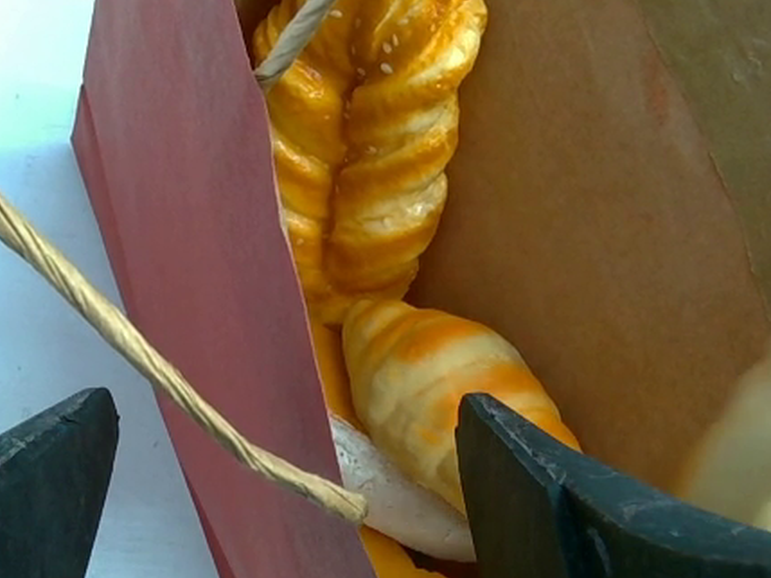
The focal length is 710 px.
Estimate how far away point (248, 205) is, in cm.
14.3
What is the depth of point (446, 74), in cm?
26.8
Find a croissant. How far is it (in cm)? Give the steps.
Location: (416, 358)
Edges: (369, 436), (513, 348)
Size in pixels = √((513 - 369)² + (436 - 348)²) = 169 px
Actual size ≈ 6.9 cm
Distance = focal length × actual size / size in pixels = 710 × 6.9 / 169 = 29.0 cm
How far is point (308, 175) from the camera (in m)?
0.312
